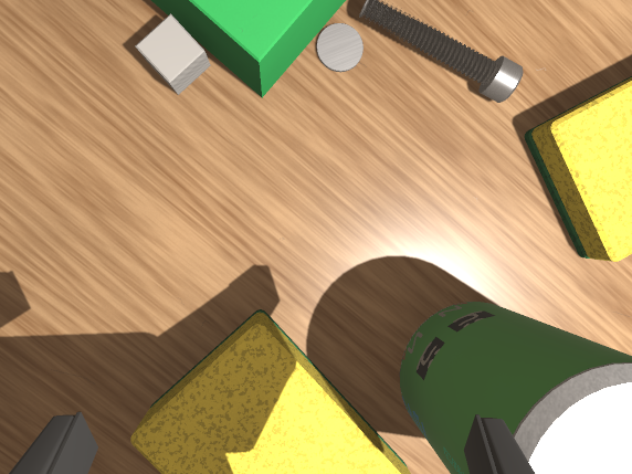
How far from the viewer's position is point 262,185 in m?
0.23

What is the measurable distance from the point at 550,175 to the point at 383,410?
14.2cm

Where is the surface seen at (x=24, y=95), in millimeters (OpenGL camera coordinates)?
(-131, 64, -214)

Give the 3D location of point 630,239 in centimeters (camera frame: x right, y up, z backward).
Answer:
(14.5, -0.1, -21.6)

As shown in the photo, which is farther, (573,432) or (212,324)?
(212,324)

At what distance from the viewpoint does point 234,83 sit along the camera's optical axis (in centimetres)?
22.3

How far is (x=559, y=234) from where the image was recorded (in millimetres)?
240

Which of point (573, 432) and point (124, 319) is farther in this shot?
point (124, 319)

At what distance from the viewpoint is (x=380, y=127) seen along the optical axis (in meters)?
0.23

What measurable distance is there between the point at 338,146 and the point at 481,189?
0.245ft

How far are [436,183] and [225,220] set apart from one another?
0.10 m

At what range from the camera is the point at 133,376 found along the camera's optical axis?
223 millimetres

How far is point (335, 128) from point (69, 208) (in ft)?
0.42

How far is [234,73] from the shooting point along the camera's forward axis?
22.1cm

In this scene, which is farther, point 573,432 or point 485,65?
point 485,65

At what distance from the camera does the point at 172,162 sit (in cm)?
22.1

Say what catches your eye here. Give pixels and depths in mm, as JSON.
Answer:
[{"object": "block", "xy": [174, 54], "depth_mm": 200}, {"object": "sponge", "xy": [270, 433], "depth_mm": 194}, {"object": "coin", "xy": [339, 48], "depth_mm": 225}, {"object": "can", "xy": [547, 402], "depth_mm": 129}, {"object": "bolt", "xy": [448, 50], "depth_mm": 217}]

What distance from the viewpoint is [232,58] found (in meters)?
0.20
